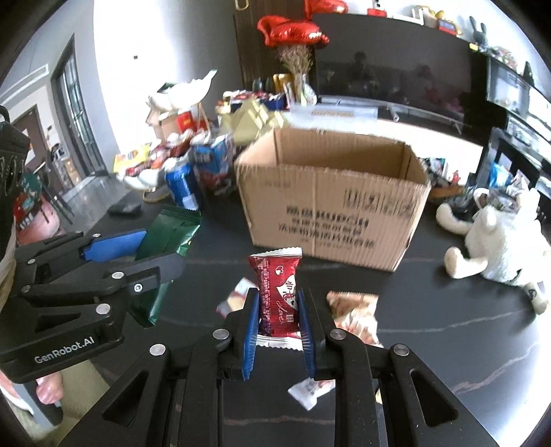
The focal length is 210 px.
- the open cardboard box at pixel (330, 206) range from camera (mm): 240
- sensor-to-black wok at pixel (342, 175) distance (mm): no black wok in view
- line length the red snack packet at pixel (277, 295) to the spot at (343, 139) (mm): 294
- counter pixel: (447, 330)
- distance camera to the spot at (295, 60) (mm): 1113
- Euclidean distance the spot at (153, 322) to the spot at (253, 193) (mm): 196
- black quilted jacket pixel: no black quilted jacket visible
